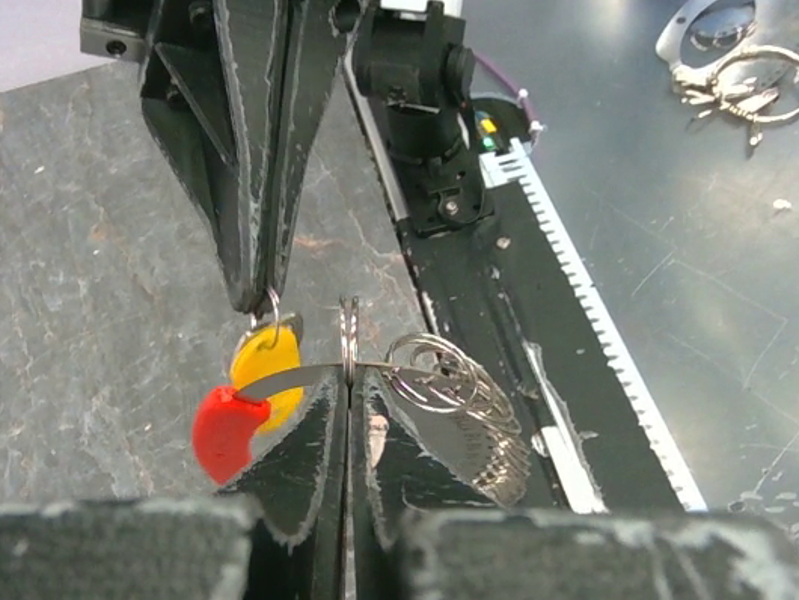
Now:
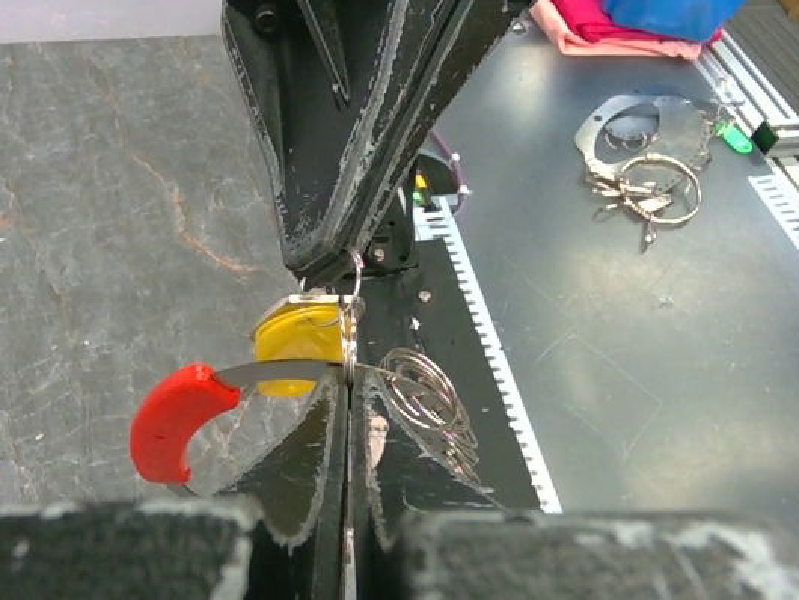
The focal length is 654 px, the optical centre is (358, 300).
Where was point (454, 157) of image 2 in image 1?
[522, 94]
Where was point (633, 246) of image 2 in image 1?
[737, 153]
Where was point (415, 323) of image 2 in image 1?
[496, 272]
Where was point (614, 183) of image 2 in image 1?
[706, 87]
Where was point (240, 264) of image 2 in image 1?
[315, 240]
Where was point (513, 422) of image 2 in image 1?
[612, 361]
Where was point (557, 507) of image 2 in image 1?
[668, 445]
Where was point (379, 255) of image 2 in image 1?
[451, 208]
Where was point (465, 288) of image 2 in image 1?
[546, 228]
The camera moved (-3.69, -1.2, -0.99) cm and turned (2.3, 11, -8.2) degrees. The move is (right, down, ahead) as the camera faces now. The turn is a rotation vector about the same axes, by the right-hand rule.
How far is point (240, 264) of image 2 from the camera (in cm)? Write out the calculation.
Same point in image 1: (315, 240)
Lens distortion: small
Without the rotation = (315, 240) rotated by (-2.3, -11, 8.2) degrees = (194, 250)
Shift in x = 194 − 240 = -46 px
Pixels from centre = 194 − 358 = -164 px
Depth = (focal length × move right − pixels from centre × move ahead) / shift = (654 × (-3.69) − (-164) × (-0.99)) / (-46) = (-2413.26 − 162.36) / (-46) = -2575.62 / (-46) = 56.0 cm
